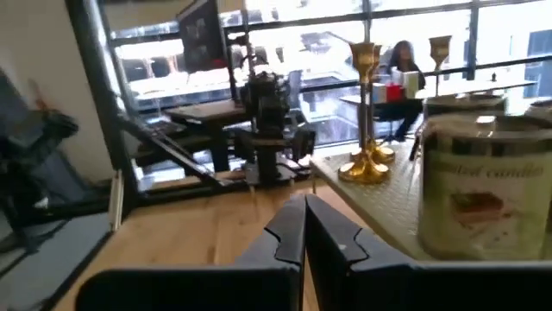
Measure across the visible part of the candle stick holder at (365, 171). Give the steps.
Real size ≈ 17.6 cm
Edges: (363, 182), (376, 44)
Size in the image = √((376 − 363)² + (182 − 44)²) = 139 px
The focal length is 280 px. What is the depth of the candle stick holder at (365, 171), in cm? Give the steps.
Depth = focal length × real size ÷ size in the image = 280 × 17.6 ÷ 139 = 35.5 cm
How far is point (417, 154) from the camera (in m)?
0.423
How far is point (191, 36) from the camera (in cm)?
148.5
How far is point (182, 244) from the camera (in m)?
0.547
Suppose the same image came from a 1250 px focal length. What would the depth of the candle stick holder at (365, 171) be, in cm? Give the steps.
Depth = focal length × real size ÷ size in the image = 1250 × 17.6 ÷ 139 = 158.3 cm
